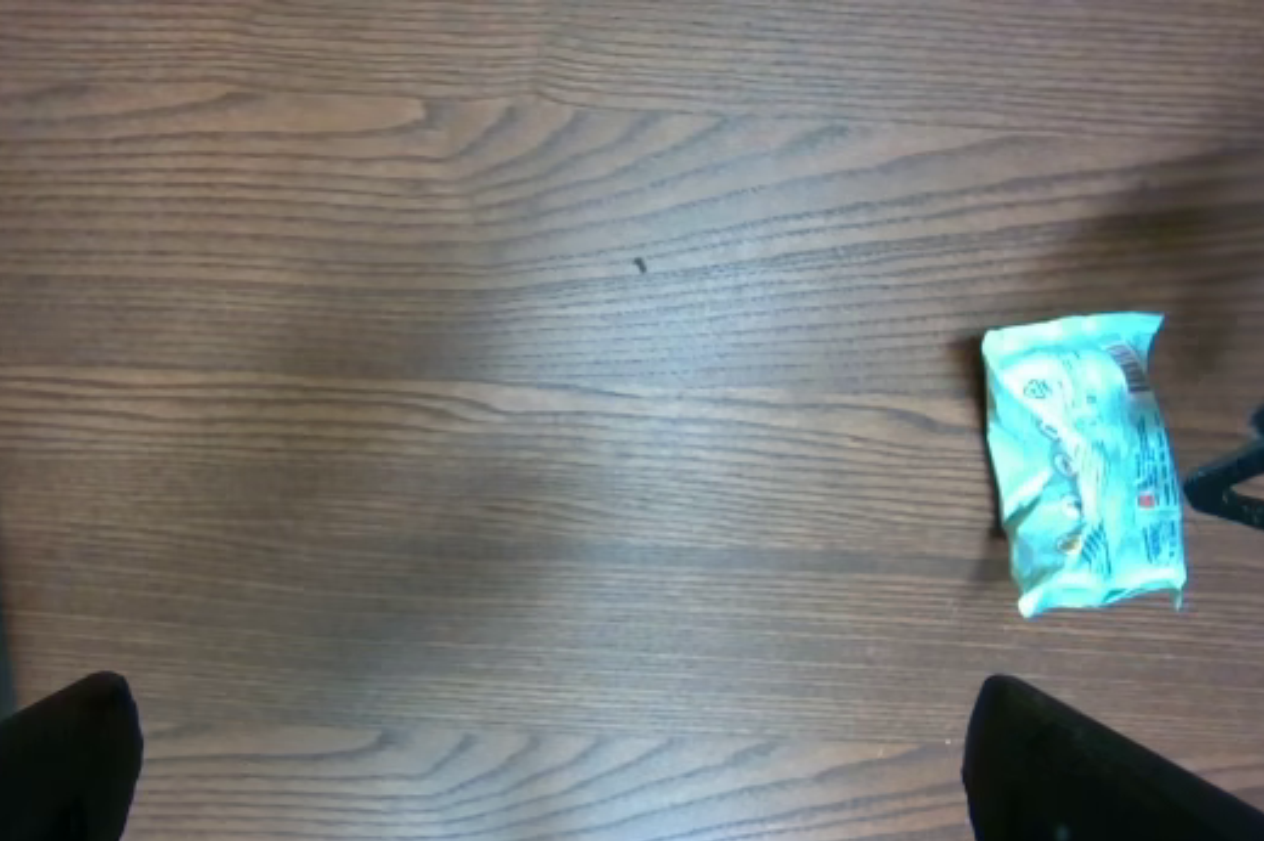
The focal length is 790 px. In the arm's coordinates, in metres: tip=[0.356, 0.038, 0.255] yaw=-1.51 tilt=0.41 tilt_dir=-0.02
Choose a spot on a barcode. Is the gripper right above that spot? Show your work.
Barcode: pixel (1124, 353)
Going straight down, the gripper lands at: (518, 485)
Gap right in the image ~ 0.254 m
Gap up in the image ~ 0.060 m
Image right, in the arm's axes = (cos(yaw), sin(yaw)) = (cos(-1.51), sin(-1.51)) = (0.061, -0.998)
Image up, in the arm's axes = (-sin(yaw), cos(yaw)) = (0.998, 0.061)
Move = gap right * image right + gap up * image up = 0.254 * (0.061, -0.998) + 0.060 * (0.998, 0.061) = (0.075, -0.250) m
Goal = tip + move = (0.356, 0.038) + (0.075, -0.250) = (0.431, -0.212) m
Length of the move = sqrt(0.075**2 + (-0.250)**2) = 0.261 m
Lined up (within 0.02 m)? 0.261 >= 0.02, so no
